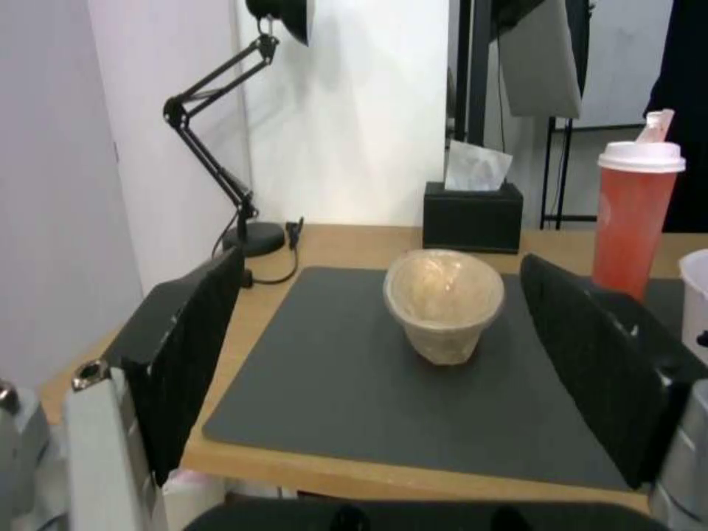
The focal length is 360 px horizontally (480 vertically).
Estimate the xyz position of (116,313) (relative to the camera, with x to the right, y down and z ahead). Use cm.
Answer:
(-69.8, 10.9, 105.2)

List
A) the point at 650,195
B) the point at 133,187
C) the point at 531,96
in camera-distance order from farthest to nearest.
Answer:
the point at 531,96 → the point at 133,187 → the point at 650,195

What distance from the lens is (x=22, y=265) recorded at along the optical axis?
31.28 inches

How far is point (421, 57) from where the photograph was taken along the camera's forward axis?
2.780 feet

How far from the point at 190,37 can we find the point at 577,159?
2678 mm

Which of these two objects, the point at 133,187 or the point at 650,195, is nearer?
the point at 650,195

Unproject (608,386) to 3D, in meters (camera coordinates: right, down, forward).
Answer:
(0.066, 0.023, 0.091)

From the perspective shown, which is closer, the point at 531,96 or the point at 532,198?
the point at 531,96

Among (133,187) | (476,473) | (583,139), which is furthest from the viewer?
(583,139)

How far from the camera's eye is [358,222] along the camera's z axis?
969 millimetres

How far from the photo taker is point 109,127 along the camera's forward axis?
102.0cm

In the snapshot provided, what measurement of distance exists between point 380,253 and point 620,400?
2.289 ft

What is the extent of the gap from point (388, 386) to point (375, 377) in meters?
0.021

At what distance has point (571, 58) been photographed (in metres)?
1.609

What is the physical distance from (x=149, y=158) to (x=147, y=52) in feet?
0.699

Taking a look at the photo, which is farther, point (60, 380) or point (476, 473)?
point (60, 380)

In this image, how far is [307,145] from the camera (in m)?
0.956

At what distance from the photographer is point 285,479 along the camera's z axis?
0.352 metres

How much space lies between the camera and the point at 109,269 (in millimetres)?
1027

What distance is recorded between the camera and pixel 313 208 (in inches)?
38.95

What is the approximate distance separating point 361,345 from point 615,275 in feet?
1.141

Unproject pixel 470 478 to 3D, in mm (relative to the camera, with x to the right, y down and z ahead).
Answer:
(106, 145, 322)

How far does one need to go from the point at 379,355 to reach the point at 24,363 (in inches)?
33.44
